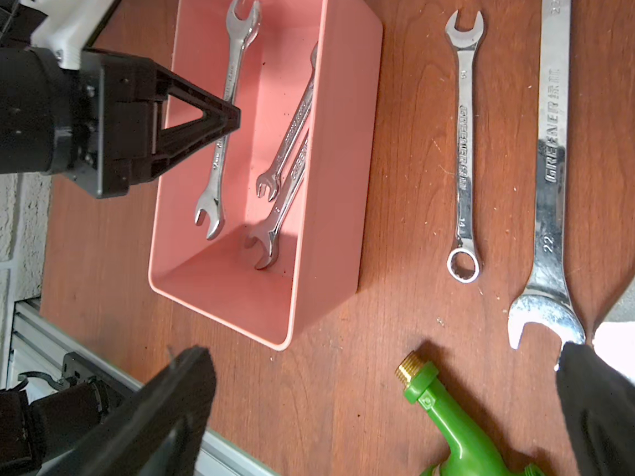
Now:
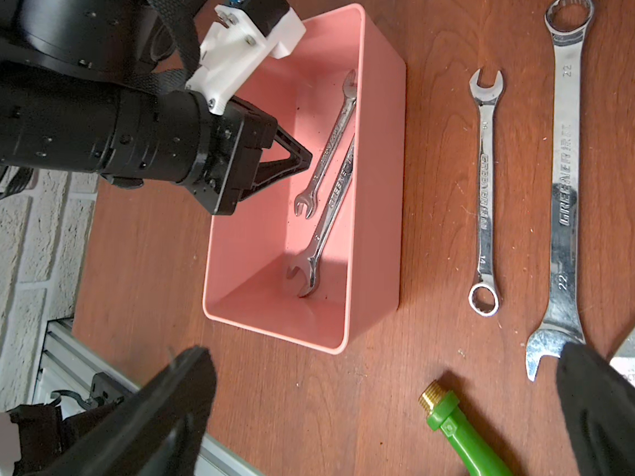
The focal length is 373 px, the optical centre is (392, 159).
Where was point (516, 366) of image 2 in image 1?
[498, 334]
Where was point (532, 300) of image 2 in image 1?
[515, 264]
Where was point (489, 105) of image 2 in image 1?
[468, 52]
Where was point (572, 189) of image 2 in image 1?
[560, 141]
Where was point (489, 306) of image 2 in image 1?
[469, 272]
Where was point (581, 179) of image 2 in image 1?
[569, 129]
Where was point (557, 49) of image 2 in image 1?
out of view
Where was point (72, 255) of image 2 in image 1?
[34, 233]
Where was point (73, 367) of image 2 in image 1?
[44, 348]
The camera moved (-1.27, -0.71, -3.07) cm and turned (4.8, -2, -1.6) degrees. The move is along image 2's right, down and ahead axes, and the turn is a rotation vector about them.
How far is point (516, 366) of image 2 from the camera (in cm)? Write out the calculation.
Same point in image 1: (498, 334)
Lens distortion: small, but non-square pixels can throw off triangulation
Depth ≈ 26.3 cm
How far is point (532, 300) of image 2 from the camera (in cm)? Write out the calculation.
Same point in image 1: (515, 264)
Lens distortion: small, but non-square pixels can throw off triangulation
Depth ≈ 26.4 cm
